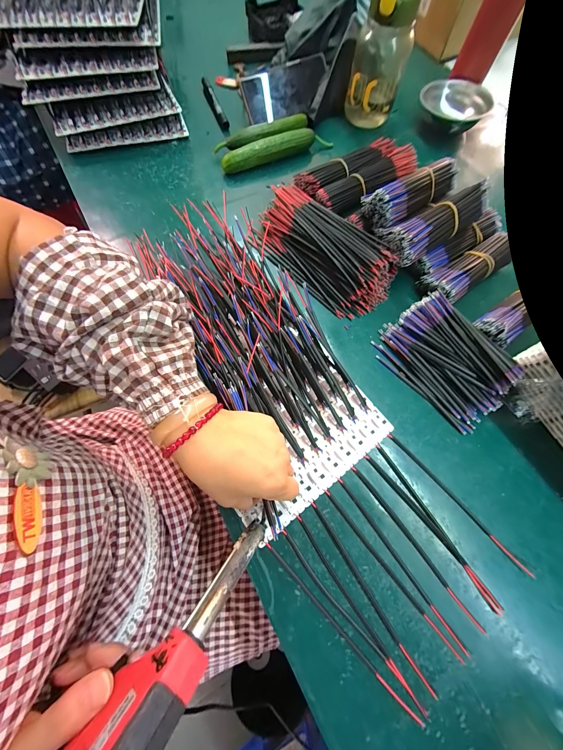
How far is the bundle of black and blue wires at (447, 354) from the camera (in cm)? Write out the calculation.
Edge pixels: (399, 316), (500, 407)
Real size ≈ 17.2 cm
Apparent size = sqrt((500 - 399)^2 + (407 - 316)^2) = 136 px
Focal length ≈ 260 px
Distance from the camera = focal length * real size / apparent size = 260 * 17.2 / 136 = 32.9 cm
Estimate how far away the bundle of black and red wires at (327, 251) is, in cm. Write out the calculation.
Edge pixels: (267, 207), (385, 299)
Real size ≈ 21.3 cm
Apparent size = sqrt((385 - 267)^2 + (299 - 207)^2) = 150 px
Distance from the camera = focal length * real size / apparent size = 260 * 21.3 / 150 = 36.9 cm
